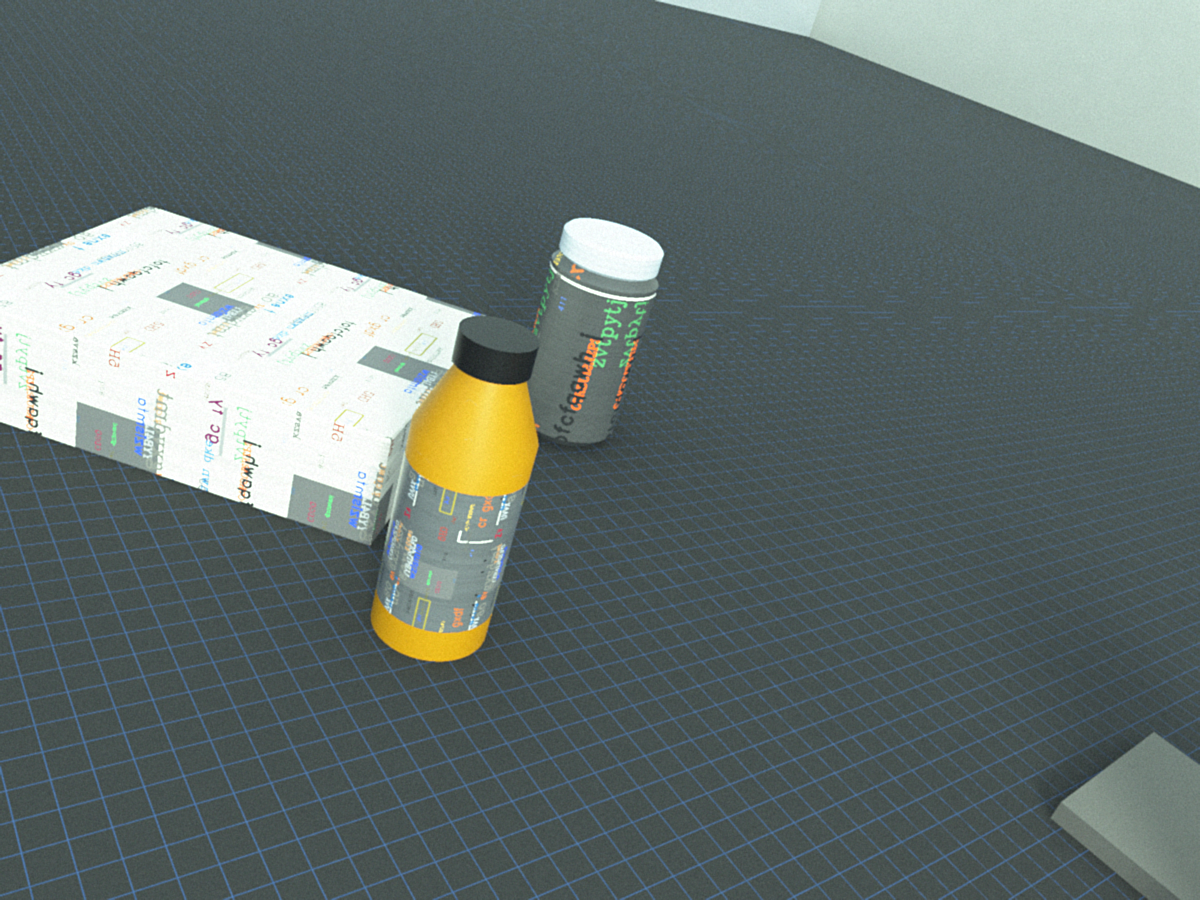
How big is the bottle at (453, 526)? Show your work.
Actual span ~ 14.0 cm
Edge pixels: (424, 659), (500, 318)
Span in the image = sqrt((500 - 424)**2 + (659 - 318)**2) = 349 px
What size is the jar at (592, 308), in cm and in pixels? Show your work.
Actual span ~ 12.8 cm
Edge pixels: (551, 441), (619, 225)
Span in the image = sqrt((619 - 551)**2 + (441 - 225)**2) = 226 px
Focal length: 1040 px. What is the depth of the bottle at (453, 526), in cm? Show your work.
Distance from the camera = focal length * actual span / span in the image = 1040 * 14.0 / 349 = 41.7 cm
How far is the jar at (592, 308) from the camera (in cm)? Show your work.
Distance from the camera = focal length * actual span / span in the image = 1040 * 12.8 / 226 = 58.9 cm
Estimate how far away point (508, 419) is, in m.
0.38
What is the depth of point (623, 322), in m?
0.57
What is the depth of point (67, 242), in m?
0.53
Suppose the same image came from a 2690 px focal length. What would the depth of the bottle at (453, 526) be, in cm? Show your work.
Distance from the camera = focal length * actual span / span in the image = 2690 * 14.0 / 349 = 107.9 cm
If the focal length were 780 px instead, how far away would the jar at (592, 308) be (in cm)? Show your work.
Distance from the camera = focal length * actual span / span in the image = 780 * 12.8 / 226 = 44.2 cm
